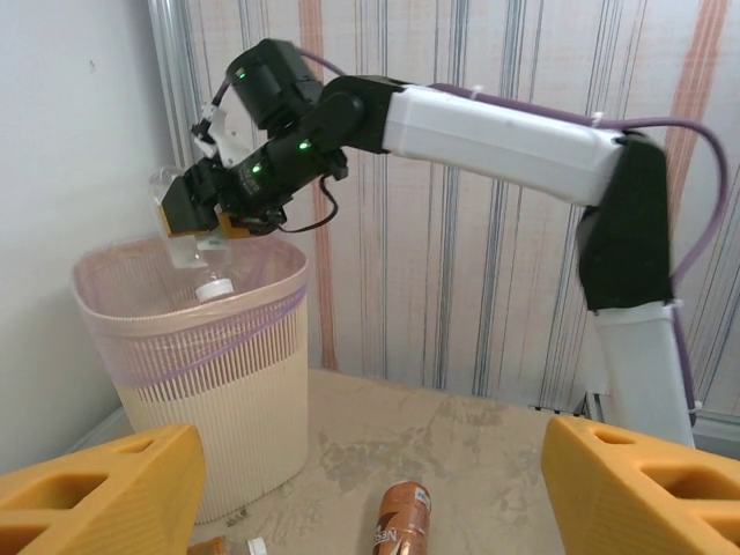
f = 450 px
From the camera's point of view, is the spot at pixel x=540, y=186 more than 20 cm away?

Yes

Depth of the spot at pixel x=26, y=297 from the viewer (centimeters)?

64.1 cm

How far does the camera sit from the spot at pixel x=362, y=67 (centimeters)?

68.4 cm

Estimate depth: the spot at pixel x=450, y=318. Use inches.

31.3 in

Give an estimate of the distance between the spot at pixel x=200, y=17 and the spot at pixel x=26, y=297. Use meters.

0.510 m

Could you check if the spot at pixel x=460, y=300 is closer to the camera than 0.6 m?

No

